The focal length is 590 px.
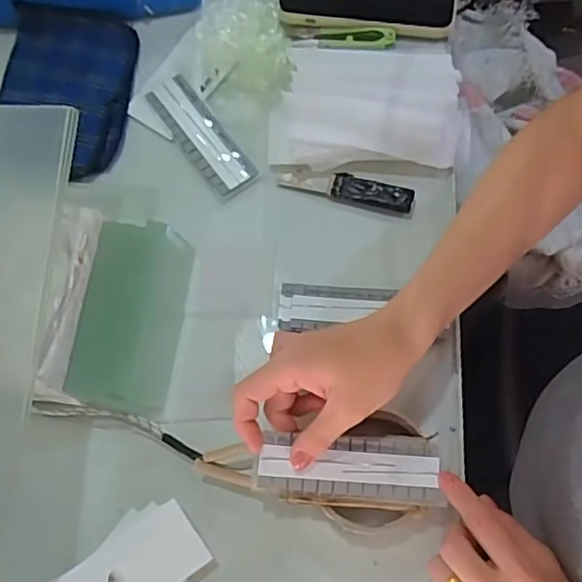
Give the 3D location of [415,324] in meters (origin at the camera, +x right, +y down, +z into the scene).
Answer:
(0.082, 0.023, 0.383)

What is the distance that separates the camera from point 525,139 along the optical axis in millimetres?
412

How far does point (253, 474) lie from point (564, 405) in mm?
237

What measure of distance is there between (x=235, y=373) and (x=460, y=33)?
2.998ft

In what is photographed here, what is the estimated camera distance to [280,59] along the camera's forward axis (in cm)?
55.2

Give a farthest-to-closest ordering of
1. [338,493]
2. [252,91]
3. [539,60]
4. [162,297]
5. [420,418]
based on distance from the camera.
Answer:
[539,60] > [252,91] > [162,297] > [420,418] > [338,493]

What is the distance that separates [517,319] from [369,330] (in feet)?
1.002

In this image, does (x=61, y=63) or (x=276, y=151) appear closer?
(x=276, y=151)

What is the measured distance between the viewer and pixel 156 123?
1.859ft

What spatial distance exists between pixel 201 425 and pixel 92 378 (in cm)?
9.1

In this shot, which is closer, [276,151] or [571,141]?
[571,141]

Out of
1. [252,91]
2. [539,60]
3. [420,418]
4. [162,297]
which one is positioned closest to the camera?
[420,418]

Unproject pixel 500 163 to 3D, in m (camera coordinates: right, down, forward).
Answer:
(0.142, -0.084, 0.411)

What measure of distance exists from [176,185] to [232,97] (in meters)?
0.100

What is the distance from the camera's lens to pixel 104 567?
1.338ft

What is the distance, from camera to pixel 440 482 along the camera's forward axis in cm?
38.8

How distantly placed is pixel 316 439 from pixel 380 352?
0.070 m

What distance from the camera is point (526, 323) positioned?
62.1 centimetres

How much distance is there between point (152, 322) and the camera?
48.7 cm

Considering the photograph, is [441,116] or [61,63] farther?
[61,63]

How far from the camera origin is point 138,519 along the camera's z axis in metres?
0.421

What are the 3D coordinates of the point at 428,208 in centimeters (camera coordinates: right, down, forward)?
(11.8, -6.8, 51.4)

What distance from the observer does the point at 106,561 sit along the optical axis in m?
0.410
